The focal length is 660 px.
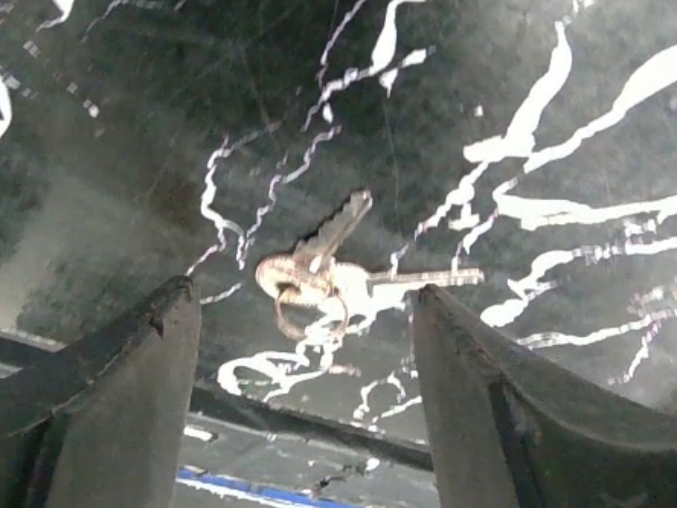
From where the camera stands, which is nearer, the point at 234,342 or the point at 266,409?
the point at 234,342

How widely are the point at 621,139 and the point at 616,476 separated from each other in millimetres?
92

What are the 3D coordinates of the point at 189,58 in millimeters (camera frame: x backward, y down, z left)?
(-114, -35, 26)

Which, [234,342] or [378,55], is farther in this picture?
[234,342]

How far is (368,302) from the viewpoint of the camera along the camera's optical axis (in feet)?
0.592

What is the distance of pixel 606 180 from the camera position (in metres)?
0.139

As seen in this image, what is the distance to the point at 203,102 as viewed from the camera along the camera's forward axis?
123mm

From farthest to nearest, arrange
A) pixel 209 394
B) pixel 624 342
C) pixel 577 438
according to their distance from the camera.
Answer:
1. pixel 209 394
2. pixel 624 342
3. pixel 577 438

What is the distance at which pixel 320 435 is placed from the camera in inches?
10.98

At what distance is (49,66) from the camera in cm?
11.5

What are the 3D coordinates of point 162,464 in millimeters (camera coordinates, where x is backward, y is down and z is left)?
(-118, 37, 31)

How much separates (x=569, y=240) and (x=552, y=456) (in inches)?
3.88

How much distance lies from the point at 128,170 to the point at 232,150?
24 millimetres

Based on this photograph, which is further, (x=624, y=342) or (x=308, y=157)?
(x=624, y=342)

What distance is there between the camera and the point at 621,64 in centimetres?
11.5

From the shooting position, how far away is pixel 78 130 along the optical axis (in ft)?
0.423

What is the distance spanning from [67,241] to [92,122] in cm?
4.4

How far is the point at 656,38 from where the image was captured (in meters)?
0.110

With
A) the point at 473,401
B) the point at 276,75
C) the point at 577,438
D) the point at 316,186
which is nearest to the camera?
the point at 577,438

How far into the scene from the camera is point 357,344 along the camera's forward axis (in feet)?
0.655

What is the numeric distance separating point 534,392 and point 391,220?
0.233ft

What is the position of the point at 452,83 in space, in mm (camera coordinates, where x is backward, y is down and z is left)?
(-118, -31, -20)

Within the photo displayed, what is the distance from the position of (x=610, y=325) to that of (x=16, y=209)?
0.159 meters
